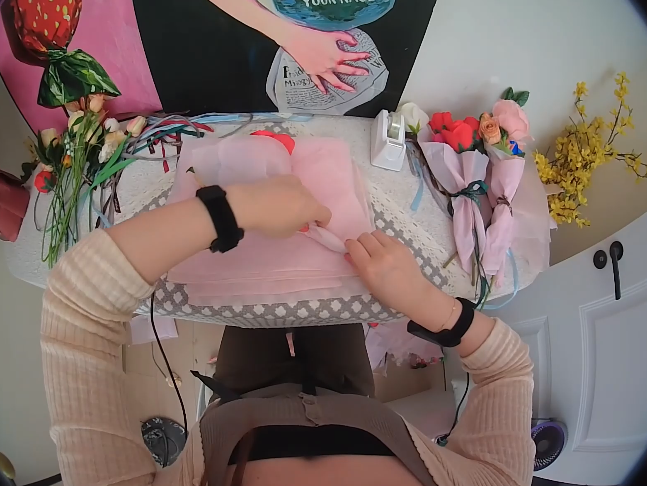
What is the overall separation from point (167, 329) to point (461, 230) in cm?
118.3

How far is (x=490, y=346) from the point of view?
0.262 m

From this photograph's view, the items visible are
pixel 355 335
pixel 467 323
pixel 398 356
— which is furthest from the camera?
pixel 398 356

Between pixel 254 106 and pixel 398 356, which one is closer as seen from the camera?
pixel 254 106

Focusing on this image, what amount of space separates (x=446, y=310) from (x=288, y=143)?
31.8 centimetres

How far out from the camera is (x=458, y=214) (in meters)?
0.389

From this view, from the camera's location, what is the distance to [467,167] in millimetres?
380

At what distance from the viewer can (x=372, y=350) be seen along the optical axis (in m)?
1.149

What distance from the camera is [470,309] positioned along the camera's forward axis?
29.1cm

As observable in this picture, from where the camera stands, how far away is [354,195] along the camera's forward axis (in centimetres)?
38.0

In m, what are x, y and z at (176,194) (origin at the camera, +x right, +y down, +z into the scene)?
(-0.226, -0.073, 0.343)

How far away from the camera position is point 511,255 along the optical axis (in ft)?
1.366

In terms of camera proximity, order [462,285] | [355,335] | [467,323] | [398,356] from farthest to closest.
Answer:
[398,356]
[355,335]
[462,285]
[467,323]

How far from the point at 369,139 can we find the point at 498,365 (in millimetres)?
436

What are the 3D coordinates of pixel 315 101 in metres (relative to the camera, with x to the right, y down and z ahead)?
(-0.014, -0.262, 0.424)

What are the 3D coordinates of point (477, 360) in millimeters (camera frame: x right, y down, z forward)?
(207, 158, 272)

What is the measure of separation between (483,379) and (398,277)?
207 mm

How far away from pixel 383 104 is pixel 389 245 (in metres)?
0.303

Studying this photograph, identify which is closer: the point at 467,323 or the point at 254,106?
the point at 467,323

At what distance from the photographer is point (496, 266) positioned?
0.378 meters

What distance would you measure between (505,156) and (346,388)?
553 millimetres

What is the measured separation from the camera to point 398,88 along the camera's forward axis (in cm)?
39.8

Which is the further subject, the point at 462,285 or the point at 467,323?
the point at 462,285
